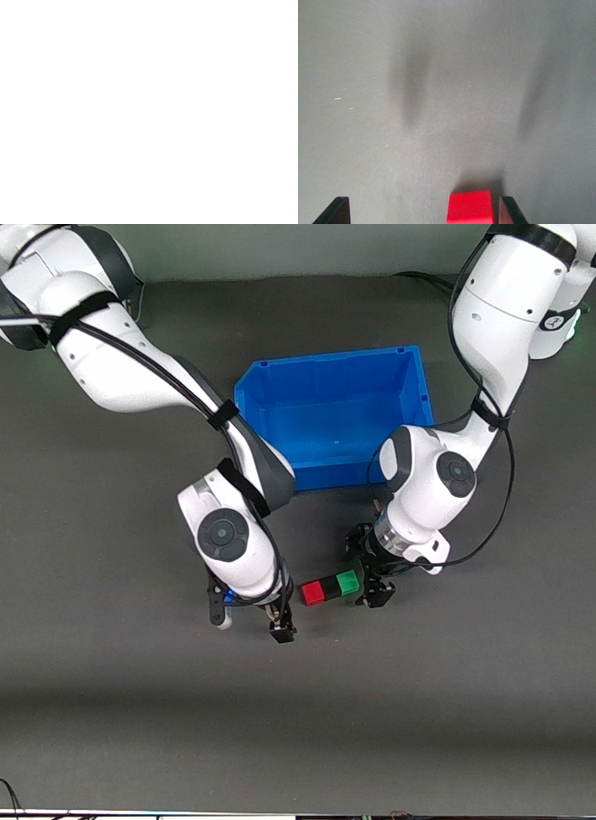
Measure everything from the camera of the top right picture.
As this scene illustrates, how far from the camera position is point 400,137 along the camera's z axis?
0.21 metres

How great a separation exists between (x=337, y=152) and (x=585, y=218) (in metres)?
0.22

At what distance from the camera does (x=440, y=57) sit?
0.20 meters

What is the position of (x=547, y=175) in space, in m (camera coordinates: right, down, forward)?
(0.083, 0.053, 0.215)

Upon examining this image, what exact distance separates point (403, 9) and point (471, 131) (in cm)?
10.7

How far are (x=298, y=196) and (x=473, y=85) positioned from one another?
0.19 m

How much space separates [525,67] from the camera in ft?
0.64

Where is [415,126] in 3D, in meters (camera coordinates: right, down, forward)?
(-0.026, 0.012, 0.211)

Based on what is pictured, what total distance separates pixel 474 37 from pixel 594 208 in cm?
17.5

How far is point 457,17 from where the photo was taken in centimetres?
18.7

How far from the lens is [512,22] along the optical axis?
0.19 m

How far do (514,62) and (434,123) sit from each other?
3.08 inches

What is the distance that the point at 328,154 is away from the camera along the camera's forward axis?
22.3 cm

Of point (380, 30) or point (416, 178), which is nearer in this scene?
point (380, 30)

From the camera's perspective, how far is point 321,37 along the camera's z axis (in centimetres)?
19.6

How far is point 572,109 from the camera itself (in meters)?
0.20

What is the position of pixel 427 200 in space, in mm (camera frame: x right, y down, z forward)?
(-17, 79, 228)

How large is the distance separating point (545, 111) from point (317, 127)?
189mm

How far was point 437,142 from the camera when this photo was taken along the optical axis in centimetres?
21.3

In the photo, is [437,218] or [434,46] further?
[437,218]

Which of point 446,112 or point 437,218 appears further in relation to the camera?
point 437,218
